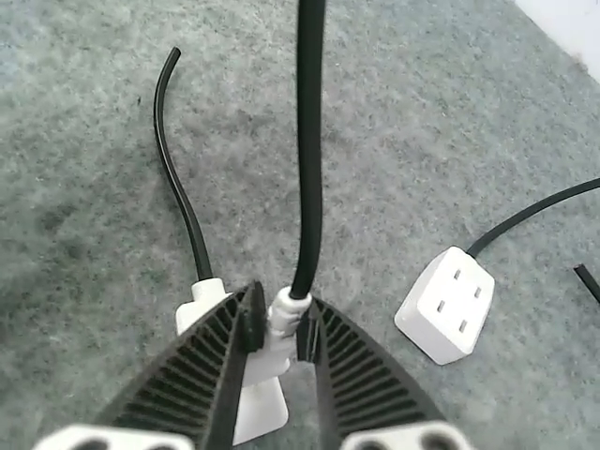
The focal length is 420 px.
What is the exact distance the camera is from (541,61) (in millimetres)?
361

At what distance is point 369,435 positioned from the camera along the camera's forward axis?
0.08m

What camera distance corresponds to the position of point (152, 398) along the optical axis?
8.3 cm

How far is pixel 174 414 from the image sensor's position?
0.08 metres

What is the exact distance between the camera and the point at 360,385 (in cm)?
8.9

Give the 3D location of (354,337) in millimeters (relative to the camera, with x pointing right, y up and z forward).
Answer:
(11, -28, 106)

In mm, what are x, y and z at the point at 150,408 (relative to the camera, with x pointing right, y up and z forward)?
(-30, -35, 81)

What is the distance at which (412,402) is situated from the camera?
8.5 centimetres

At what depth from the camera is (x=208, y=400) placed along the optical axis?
0.08 meters

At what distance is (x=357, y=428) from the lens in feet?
0.26

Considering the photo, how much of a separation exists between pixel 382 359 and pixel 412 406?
0.01m

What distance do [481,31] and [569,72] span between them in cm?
9.6
